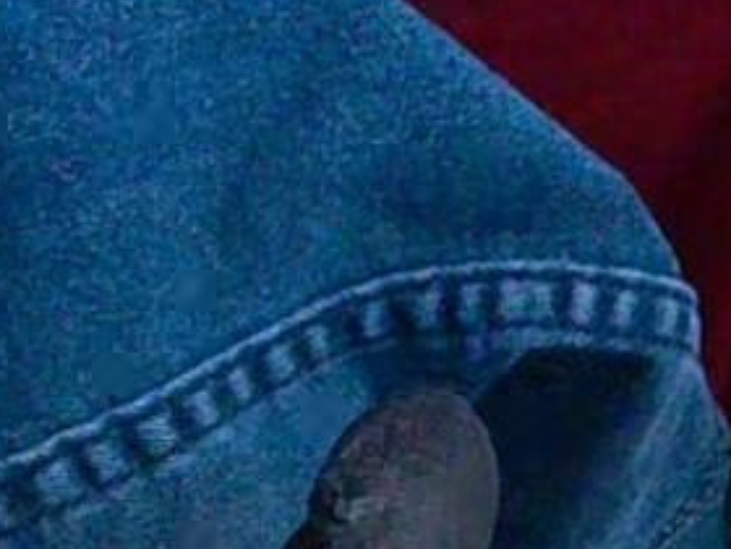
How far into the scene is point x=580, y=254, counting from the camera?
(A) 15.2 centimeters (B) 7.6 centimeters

A

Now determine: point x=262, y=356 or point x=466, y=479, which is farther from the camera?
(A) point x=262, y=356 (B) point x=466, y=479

A

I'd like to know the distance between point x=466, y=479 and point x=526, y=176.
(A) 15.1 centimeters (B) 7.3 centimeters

B

